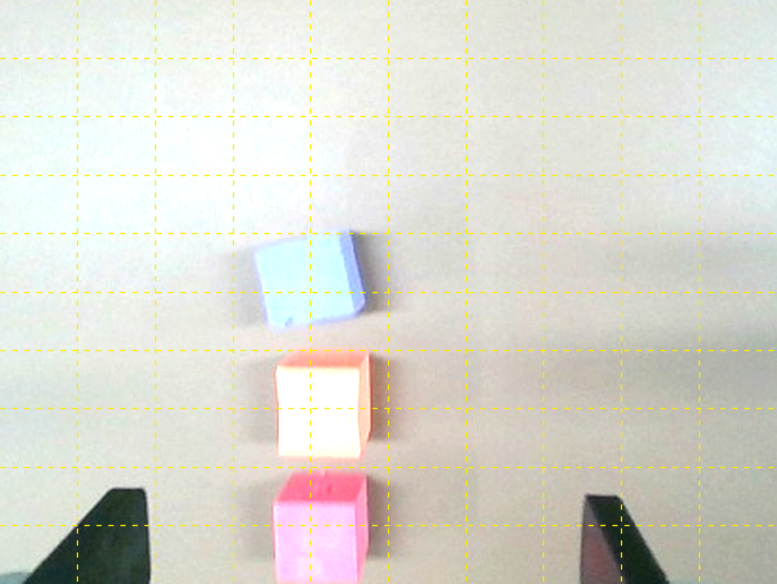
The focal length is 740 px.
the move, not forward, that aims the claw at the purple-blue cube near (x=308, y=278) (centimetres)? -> 6.3 centimeters to the left and 1.6 centimeters up
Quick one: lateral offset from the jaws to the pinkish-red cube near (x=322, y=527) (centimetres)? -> 5.6 centimeters to the left
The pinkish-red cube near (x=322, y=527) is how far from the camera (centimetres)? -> 53.1 centimeters
